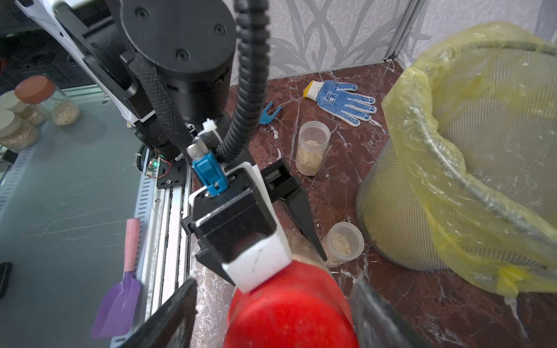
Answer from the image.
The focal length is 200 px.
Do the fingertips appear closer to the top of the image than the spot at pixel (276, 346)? Yes
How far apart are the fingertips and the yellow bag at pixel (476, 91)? Roughly 41.4 cm
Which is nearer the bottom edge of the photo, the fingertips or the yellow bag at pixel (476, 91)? The fingertips
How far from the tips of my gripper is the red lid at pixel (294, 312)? Roughly 1.5 cm
